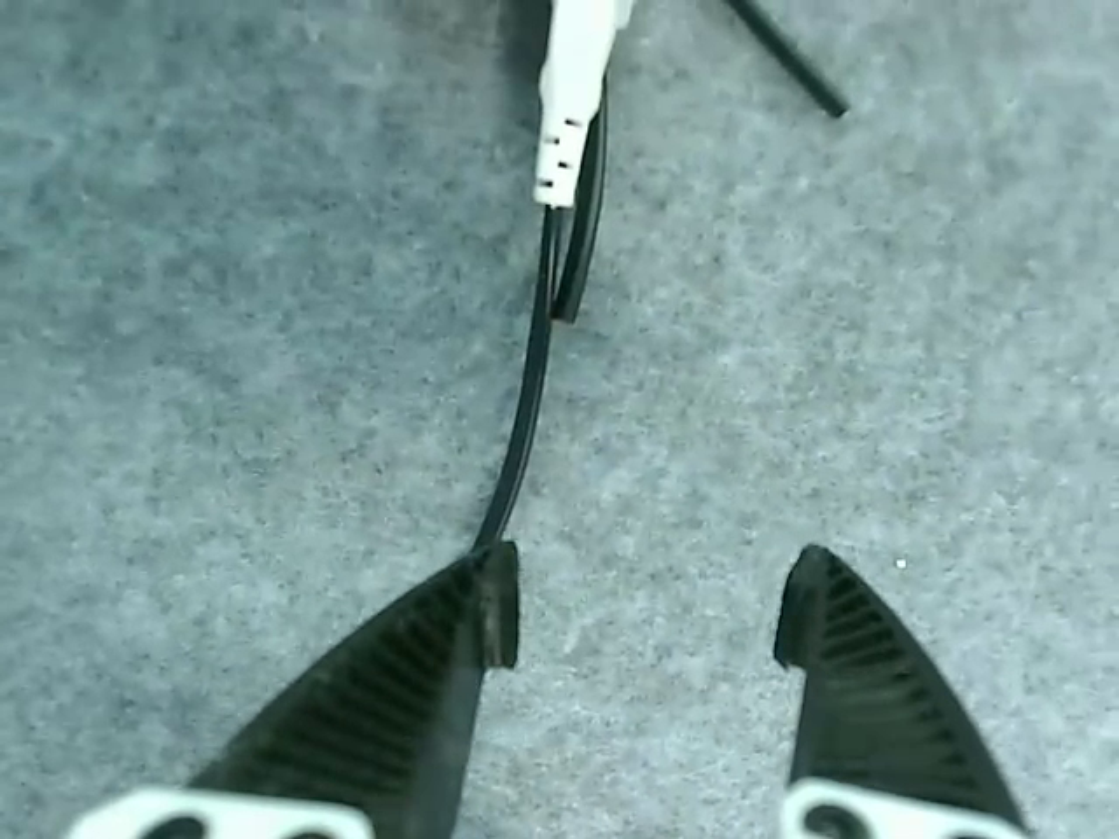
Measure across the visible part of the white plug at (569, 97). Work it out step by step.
Real size: about 1.0 cm
Edges: (539, 88), (598, 106)
Size in the image = sqrt((598 - 539)^2 + (106 - 88)^2) = 62 px
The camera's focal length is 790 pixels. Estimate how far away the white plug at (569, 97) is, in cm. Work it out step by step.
Depth = focal length * real size / size in the image = 790 * 1.0 / 62 = 12.7 cm
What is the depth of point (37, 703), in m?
0.174
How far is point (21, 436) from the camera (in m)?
0.163
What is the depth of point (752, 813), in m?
0.184
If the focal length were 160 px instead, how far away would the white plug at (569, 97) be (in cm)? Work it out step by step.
Depth = focal length * real size / size in the image = 160 * 1.0 / 62 = 2.6 cm
